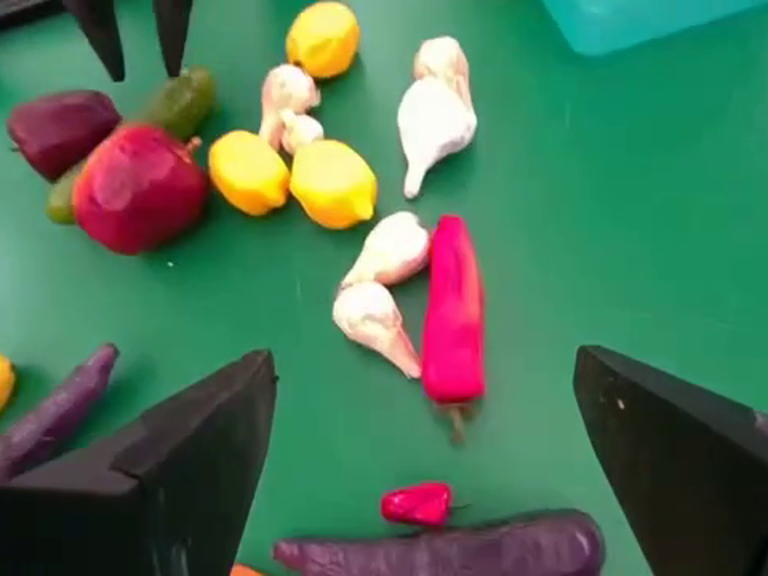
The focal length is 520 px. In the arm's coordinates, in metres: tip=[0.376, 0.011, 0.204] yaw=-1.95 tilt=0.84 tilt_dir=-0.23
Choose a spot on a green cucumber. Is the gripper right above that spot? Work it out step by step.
Green cucumber: at (180, 109)
Going straight down, the gripper lands at: (446, 481)
Offset right in the picture ≈ -0.189 m
Offset up in the picture ≈ 0.278 m
Picture right, in the arm's axes = (cos(yaw), sin(yaw)) = (cos(-1.95), sin(-1.95)) = (-0.370, -0.929)
Picture up, in the arm's axes = (-sin(yaw), cos(yaw)) = (0.929, -0.370)
Move = offset right × picture right + offset up × picture up = -0.189 × (-0.370, -0.929) + 0.278 × (0.929, -0.370) = (0.328, 0.073) m
Target = tip + move = (0.376, 0.011) + (0.328, 0.073) = (0.704, 0.084) m
Length of the move = √(0.328² + 0.073²) = 0.336 m
Lined up (within 0.02 m)? 0.336 ≥ 0.02, so no
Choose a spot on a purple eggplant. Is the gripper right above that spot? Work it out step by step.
Purple eggplant: at (58, 125)
Going straight down, the gripper lands at: (446, 481)
Offset right in the picture ≈ -0.276 m
Offset up in the picture ≈ 0.256 m
Picture right, in the arm's axes = (cos(yaw), sin(yaw)) = (cos(-1.95), sin(-1.95)) = (-0.370, -0.929)
Picture up, in the arm's axes = (-sin(yaw), cos(yaw)) = (0.929, -0.370)
Move = offset right × picture right + offset up × picture up = -0.276 × (-0.370, -0.929) + 0.256 × (0.929, -0.370) = (0.340, 0.162) m
Target = tip + move = (0.376, 0.011) + (0.340, 0.162) = (0.716, 0.173) m
Length of the move = √(0.340² + 0.162²) = 0.377 m
Lined up (within 0.02 m)? 0.377 ≥ 0.02, so no
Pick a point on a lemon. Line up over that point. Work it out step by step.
Lemon: at (322, 45)
Going straight down, the gripper lands at: (446, 481)
Offset right in the picture ≈ -0.074 m
Offset up in the picture ≈ 0.327 m
Picture right, in the arm's axes = (cos(yaw), sin(yaw)) = (cos(-1.95), sin(-1.95)) = (-0.370, -0.929)
Picture up, in the arm's axes = (-sin(yaw), cos(yaw)) = (0.929, -0.370)
Move = offset right × picture right + offset up × picture up = -0.074 × (-0.370, -0.929) + 0.327 × (0.929, -0.370) = (0.331, -0.052) m
Target = tip + move = (0.376, 0.011) + (0.331, -0.052) = (0.707, -0.041) m
Length of the move = √(0.331² + (-0.052)²) = 0.335 m
Lined up to begin with (within 0.02 m)? 0.335 ≥ 0.02, so no
